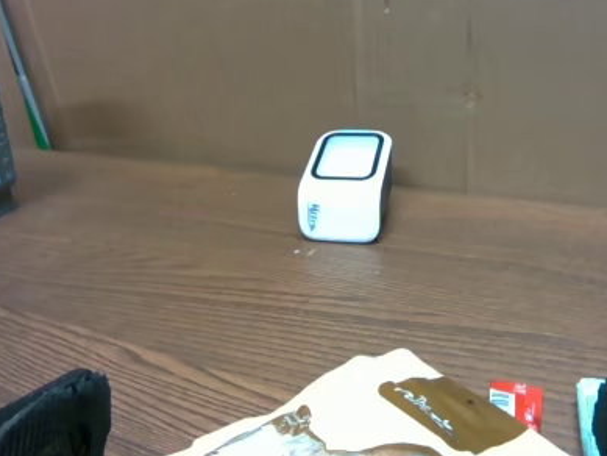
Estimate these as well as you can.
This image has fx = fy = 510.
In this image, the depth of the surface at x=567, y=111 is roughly 525mm.
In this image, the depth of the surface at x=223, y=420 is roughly 344mm.
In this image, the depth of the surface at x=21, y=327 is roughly 472mm.
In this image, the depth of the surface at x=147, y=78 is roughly 845mm.
